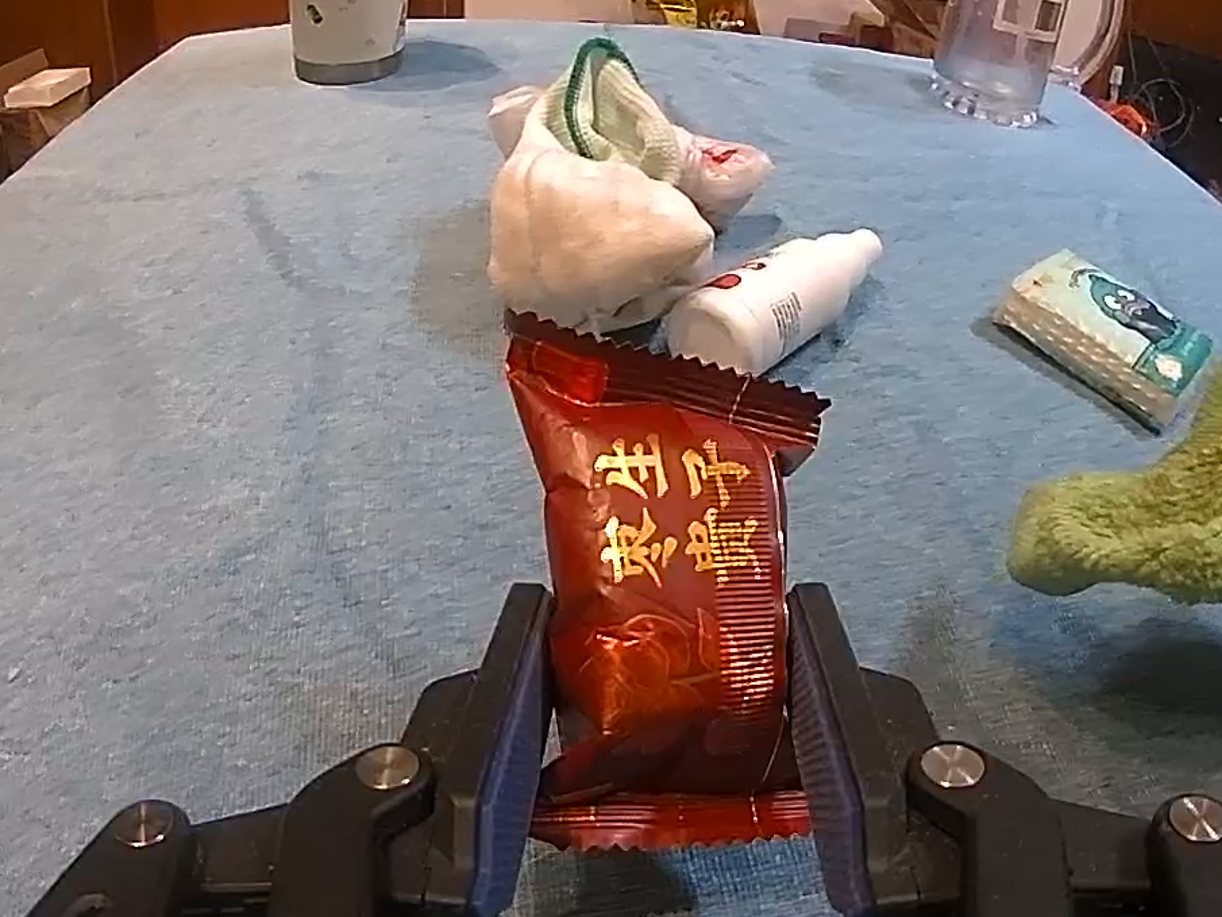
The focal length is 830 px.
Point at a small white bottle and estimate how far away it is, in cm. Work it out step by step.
Position in the image: (779, 313)
Edge pixels: (755, 259), (799, 348)
Span in pixels = √((799 - 755)² + (348 - 259)²) = 99 px
Real span ≈ 2.9 cm
Distance from the camera = focal length · real span / span in pixels = 830 · 2.9 / 99 = 24.3 cm
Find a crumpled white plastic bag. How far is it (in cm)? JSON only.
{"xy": [597, 205], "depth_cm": 21.9}
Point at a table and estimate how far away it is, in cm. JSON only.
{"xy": [70, 442], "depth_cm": 18.7}
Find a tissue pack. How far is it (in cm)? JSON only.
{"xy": [1103, 334], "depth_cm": 25.8}
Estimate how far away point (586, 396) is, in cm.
12.0
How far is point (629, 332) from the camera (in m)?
0.243
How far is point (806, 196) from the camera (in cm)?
35.3
